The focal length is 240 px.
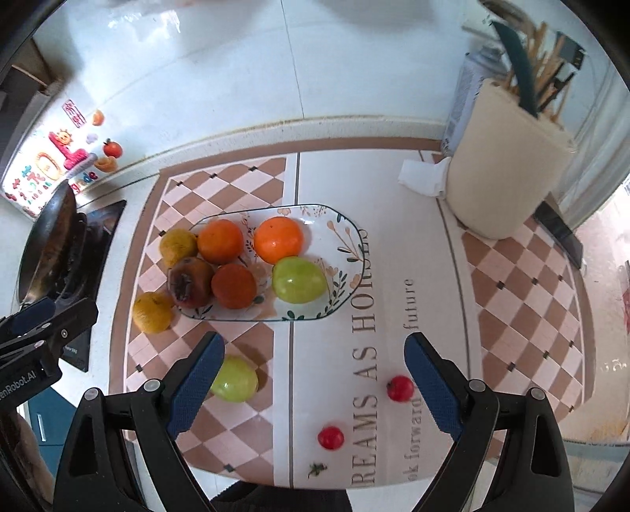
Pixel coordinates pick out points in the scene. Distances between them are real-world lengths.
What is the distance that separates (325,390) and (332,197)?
27.7 centimetres

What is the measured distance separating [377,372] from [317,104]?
1.414ft

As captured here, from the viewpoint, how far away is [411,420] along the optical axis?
0.767ft

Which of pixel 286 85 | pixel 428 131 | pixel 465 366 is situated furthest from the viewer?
pixel 428 131

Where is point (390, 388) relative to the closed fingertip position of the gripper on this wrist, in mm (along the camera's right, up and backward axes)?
(85, -99, -111)

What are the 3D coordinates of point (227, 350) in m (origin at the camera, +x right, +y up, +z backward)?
(-0.113, -0.109, -0.293)

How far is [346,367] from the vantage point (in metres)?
0.270

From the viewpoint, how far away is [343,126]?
39.6cm

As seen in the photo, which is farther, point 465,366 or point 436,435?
point 465,366

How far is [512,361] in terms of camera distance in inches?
9.30

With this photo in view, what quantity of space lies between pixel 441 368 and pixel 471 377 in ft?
0.806

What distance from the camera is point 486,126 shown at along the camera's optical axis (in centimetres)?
19.4

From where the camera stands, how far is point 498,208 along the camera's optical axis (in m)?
0.252

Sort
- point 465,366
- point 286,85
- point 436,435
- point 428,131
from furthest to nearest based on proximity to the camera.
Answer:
point 428,131 > point 286,85 > point 465,366 > point 436,435

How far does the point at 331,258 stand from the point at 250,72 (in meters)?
0.330

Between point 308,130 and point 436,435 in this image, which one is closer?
point 436,435

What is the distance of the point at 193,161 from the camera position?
1.462ft

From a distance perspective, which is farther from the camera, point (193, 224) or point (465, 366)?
point (193, 224)

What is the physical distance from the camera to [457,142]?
32.4cm

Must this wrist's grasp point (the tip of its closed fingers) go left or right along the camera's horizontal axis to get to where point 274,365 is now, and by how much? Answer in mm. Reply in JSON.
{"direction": "left", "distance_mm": 49}

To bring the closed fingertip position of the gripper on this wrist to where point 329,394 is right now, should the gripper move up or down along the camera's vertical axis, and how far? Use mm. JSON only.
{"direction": "down", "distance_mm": 113}

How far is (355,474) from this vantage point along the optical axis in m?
0.213

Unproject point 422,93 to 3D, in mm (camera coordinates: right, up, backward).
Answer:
(193, 309, -317)

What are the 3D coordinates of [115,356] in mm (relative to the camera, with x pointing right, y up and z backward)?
(-348, -156, -301)

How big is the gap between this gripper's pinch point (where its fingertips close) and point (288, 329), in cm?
17.5

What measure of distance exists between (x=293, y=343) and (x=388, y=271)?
0.154 meters

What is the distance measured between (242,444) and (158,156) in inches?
22.51
